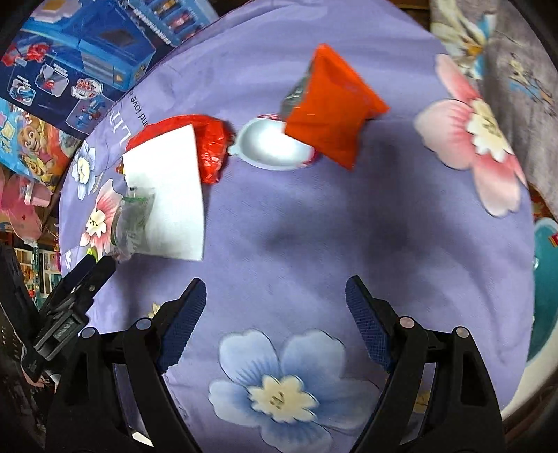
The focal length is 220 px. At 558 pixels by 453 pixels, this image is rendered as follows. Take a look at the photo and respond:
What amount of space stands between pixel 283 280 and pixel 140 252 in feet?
0.609

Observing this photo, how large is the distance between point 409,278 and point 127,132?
0.438 m

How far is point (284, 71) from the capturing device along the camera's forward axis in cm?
19.5

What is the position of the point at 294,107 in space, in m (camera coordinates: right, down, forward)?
(0.013, -0.082, 0.134)

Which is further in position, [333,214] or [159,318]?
[333,214]

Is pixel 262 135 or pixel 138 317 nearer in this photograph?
pixel 262 135

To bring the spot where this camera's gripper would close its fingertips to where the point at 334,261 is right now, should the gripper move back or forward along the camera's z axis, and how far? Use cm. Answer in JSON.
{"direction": "forward", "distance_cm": 2.9}

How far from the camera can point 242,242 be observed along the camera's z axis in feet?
0.614

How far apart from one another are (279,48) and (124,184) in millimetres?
272

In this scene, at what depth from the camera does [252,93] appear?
208 millimetres

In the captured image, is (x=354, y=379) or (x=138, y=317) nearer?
(x=354, y=379)

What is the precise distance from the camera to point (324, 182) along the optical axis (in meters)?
0.170

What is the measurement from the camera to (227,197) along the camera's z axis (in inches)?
7.87

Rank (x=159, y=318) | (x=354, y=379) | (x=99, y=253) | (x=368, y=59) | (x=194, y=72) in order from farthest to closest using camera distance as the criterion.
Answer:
(x=99, y=253) → (x=194, y=72) → (x=368, y=59) → (x=354, y=379) → (x=159, y=318)

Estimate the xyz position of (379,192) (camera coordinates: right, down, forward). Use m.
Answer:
(0.081, -0.025, 0.154)

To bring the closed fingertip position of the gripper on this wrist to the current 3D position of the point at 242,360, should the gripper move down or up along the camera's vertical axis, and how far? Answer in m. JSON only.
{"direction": "down", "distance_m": 0.089}

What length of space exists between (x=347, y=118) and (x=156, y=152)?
7.53 inches

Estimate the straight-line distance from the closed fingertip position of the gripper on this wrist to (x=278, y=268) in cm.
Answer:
4.3

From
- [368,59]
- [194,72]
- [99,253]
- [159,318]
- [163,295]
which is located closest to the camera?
[159,318]

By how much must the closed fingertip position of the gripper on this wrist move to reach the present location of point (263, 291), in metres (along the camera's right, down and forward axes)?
(-0.012, 0.020, 0.044)

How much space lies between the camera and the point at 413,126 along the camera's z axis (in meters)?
0.147

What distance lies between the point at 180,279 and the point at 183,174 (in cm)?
10.7

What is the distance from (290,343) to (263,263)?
0.072m

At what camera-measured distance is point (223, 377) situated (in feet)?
0.553

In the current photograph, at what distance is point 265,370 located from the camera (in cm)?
15.9

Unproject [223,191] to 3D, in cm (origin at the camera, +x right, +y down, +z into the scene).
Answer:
(-5.1, -3.2, 20.3)

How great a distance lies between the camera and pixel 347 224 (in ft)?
0.522
